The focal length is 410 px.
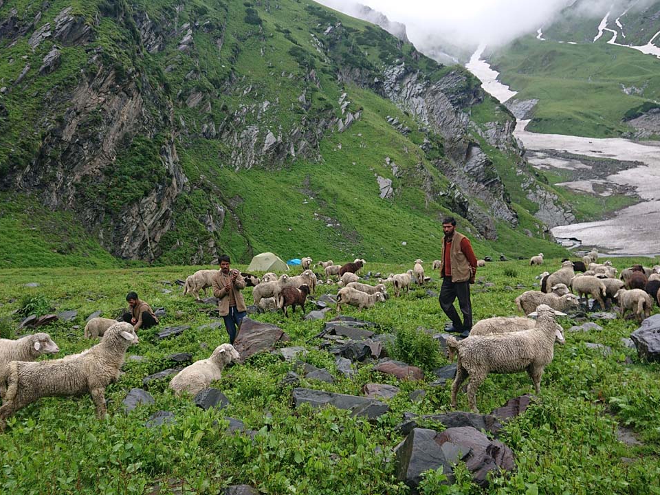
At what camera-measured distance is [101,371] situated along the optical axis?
882 centimetres

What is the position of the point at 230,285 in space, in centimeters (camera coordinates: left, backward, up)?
(327, -1326, -125)

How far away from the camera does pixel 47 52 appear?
52.3 metres

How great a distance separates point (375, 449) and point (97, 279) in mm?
28570

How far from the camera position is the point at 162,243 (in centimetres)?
5201

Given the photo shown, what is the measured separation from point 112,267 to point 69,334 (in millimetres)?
31383

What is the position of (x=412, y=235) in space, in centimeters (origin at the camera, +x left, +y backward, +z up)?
(-1354, -6706, 197)

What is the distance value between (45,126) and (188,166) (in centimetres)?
2041

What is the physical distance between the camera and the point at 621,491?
5.14m

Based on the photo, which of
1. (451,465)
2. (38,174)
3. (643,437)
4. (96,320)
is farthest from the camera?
(38,174)

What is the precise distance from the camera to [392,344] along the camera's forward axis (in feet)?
37.3

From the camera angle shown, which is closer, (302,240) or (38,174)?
(38,174)

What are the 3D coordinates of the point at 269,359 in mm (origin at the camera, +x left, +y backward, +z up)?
(1695, -11225, -3098)

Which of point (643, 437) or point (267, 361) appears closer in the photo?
point (643, 437)

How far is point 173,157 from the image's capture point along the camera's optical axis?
60840mm

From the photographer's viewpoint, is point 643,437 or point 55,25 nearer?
point 643,437

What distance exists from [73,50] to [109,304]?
166 ft

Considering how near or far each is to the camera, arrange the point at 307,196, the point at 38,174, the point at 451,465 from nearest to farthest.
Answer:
the point at 451,465
the point at 38,174
the point at 307,196

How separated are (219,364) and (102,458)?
16.8 feet

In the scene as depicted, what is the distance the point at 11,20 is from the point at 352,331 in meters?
70.3

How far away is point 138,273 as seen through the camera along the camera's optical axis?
3470 cm

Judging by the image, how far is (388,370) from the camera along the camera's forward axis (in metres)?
10.1

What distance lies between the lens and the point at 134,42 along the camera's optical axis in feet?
217
